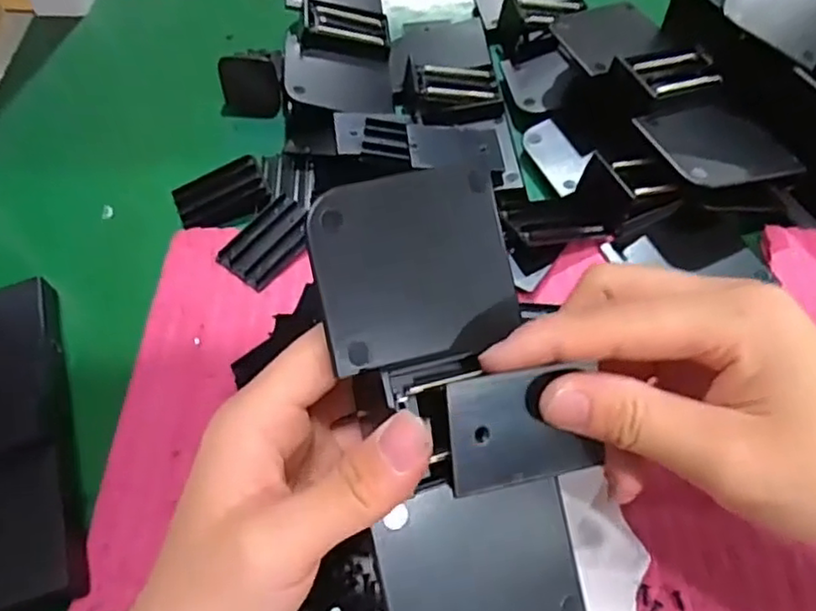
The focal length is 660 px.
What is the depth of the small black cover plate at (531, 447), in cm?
20.7
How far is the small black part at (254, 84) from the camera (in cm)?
43.7
